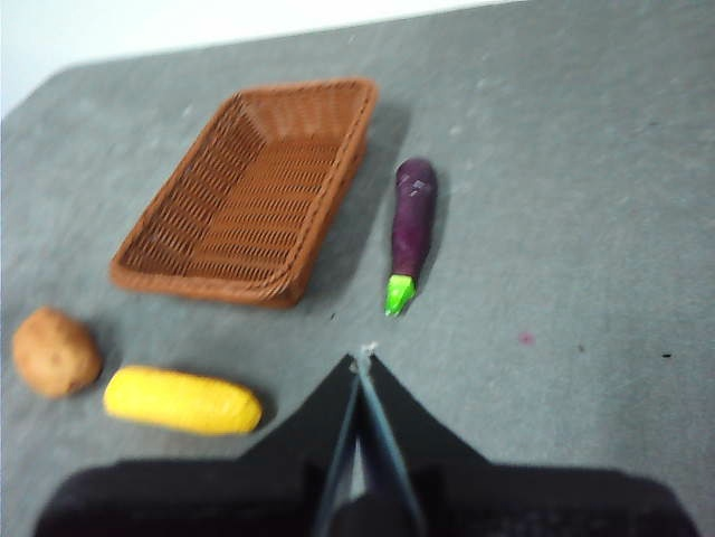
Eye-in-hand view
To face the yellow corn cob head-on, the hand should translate 14 cm left and 16 cm down.
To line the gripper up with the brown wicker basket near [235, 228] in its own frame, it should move 14 cm left and 8 cm down.
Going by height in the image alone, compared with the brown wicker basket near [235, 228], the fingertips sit lower.
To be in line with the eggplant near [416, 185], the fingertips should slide 5 cm right.
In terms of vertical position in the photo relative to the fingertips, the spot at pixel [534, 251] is further up.
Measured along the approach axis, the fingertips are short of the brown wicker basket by 39 cm.
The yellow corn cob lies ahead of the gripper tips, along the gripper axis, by 20 cm.
